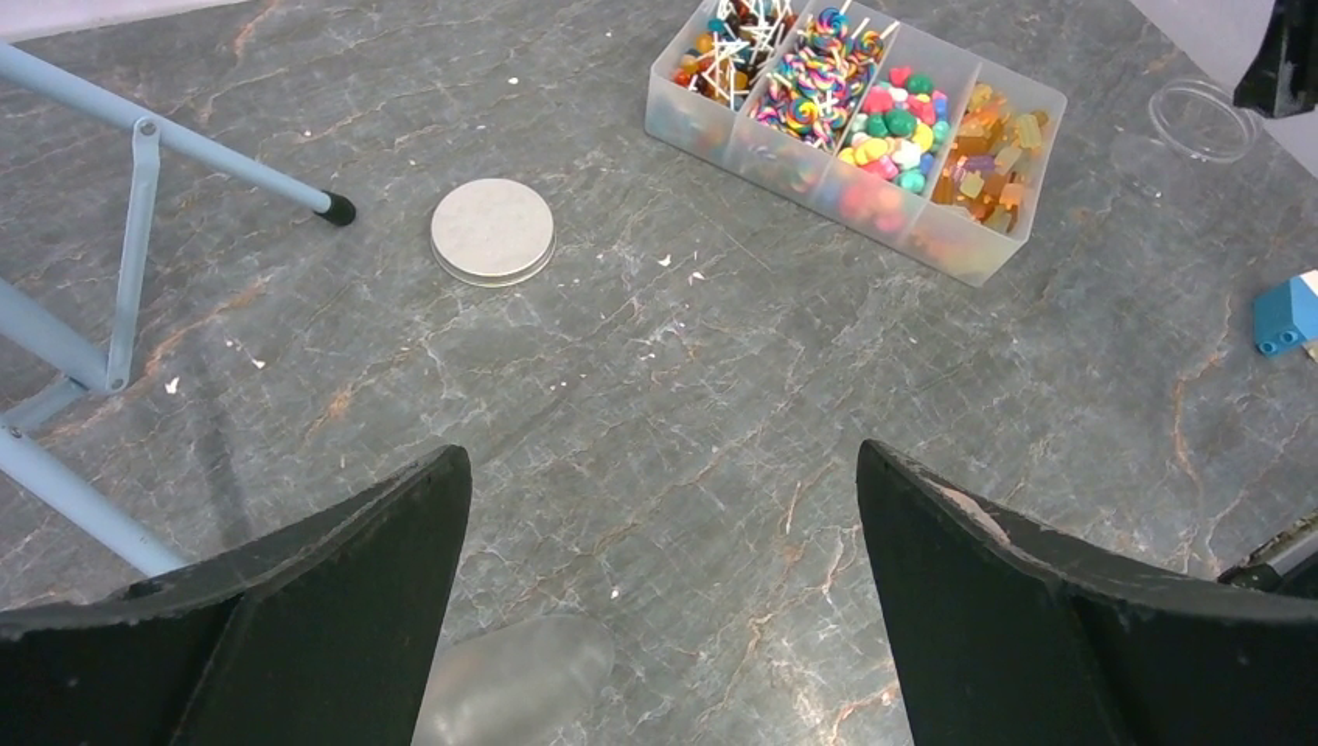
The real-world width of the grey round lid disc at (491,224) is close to 3.2 inches.
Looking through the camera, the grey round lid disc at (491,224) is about 18.1 inches away.
